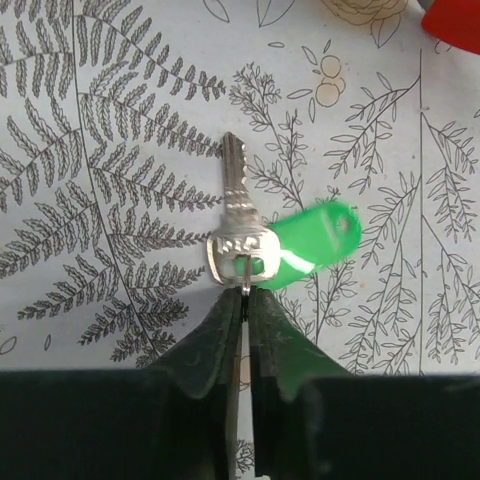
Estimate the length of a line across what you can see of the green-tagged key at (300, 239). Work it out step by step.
Actual span ≈ 2.2 cm
Edge pixels: (290, 217), (315, 271)
Span in pixels = √((315 − 290)² + (271 − 217)²) = 60 px
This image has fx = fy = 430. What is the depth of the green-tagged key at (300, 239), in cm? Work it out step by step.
Distance = focal length × actual span / span in pixels = 430 × 2.2 / 60 = 15.8 cm
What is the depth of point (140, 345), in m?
0.148
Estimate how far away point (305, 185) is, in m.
0.159
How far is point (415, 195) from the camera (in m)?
0.169
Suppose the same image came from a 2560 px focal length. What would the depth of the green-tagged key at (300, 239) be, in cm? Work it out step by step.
Distance = focal length × actual span / span in pixels = 2560 × 2.2 / 60 = 93.9 cm
